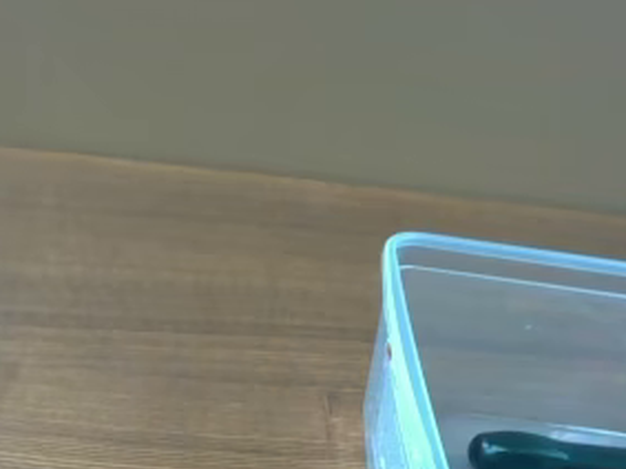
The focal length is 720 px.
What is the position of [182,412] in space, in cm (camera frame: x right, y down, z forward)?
(-6.5, 8.8, 34.5)

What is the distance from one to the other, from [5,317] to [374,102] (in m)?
0.343

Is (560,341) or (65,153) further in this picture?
(65,153)

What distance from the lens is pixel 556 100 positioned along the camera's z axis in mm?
618

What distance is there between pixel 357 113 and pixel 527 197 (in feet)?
0.582

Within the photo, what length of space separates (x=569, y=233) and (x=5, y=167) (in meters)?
0.461

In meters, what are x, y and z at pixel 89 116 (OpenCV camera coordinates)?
(-0.181, -0.095, 0.576)

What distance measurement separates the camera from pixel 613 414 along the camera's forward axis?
0.386 m

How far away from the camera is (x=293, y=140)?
60.8 cm

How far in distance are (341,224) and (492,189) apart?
16.8cm

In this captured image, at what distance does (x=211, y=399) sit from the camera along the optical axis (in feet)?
1.173

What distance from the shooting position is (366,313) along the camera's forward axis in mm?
456

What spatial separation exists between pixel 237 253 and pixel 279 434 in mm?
174

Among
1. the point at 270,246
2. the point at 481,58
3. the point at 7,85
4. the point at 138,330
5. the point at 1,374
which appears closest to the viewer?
the point at 1,374

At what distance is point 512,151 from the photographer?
2.089 ft

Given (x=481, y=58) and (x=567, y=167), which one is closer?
(x=481, y=58)

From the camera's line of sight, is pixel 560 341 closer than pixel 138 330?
Yes

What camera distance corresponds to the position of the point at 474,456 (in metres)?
0.339

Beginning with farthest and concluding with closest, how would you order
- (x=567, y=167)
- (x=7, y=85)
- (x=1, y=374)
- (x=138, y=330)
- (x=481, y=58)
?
(x=567, y=167)
(x=481, y=58)
(x=7, y=85)
(x=138, y=330)
(x=1, y=374)

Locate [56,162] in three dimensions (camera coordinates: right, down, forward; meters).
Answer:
(-0.205, -0.057, 0.565)

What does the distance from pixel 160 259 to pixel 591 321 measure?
260 millimetres

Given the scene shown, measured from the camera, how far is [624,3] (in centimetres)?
58.4

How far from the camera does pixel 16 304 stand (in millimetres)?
397
